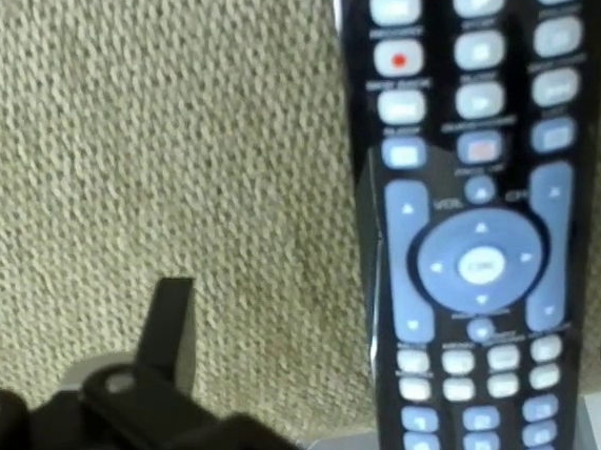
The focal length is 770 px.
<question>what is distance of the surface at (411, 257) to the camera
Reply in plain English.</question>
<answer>Approximately 0.161 m.</answer>
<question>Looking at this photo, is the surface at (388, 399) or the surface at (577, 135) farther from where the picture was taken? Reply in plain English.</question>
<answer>Probably the surface at (388, 399).</answer>
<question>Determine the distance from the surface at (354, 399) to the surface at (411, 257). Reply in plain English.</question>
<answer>roughly 0.083 m</answer>
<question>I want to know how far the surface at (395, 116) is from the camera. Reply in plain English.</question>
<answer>0.144 m or so.</answer>
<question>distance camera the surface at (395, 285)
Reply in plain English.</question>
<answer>It's 0.165 m away.</answer>
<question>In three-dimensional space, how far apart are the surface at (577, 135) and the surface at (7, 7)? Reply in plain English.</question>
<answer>About 0.127 m apart.</answer>
